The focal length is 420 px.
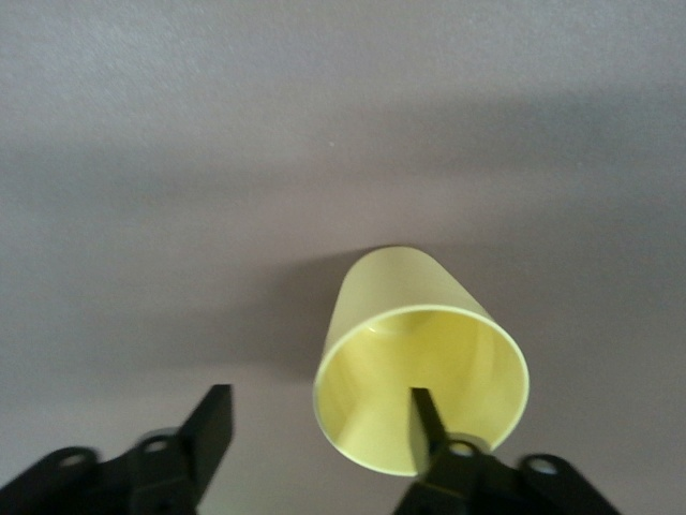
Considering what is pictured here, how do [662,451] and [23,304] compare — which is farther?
[662,451]

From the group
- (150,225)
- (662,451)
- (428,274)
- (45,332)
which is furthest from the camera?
(662,451)

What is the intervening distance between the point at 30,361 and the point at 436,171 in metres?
0.250

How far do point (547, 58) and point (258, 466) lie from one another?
28.1cm

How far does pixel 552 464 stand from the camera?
0.334ft

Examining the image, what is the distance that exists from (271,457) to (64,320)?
5.85 inches

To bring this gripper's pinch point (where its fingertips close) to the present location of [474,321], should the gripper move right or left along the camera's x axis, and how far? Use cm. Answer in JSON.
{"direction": "right", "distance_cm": 6.8}

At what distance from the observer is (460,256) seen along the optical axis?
0.701ft

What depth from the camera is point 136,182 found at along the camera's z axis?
198 millimetres

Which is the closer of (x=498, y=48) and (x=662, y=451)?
(x=498, y=48)

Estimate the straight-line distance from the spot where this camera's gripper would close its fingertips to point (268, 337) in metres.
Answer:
0.078

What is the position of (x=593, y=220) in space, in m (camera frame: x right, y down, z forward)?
(0.124, -0.021, 0.207)

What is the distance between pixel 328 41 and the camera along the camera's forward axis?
0.573 feet

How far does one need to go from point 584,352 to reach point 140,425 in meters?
0.271

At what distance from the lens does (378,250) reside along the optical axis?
0.210 meters

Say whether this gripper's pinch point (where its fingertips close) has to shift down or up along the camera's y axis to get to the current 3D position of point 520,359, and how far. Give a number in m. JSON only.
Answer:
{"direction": "up", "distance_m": 0.029}

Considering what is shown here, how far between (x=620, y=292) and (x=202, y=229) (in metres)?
0.223

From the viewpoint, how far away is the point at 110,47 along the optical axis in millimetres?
174

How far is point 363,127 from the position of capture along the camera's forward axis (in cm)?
18.8

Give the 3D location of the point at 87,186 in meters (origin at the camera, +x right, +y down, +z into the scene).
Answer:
(-0.124, -0.036, 0.198)

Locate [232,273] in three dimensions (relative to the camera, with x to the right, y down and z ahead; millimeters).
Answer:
(-60, 6, 216)

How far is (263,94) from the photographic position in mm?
183

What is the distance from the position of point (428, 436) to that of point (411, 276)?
65 mm

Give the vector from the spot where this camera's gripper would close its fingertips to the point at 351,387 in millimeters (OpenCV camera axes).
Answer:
(12, -8, 15)

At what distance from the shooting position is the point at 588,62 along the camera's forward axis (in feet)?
0.586

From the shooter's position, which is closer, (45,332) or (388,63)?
(388,63)

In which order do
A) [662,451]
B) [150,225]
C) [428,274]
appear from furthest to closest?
[662,451] > [150,225] > [428,274]
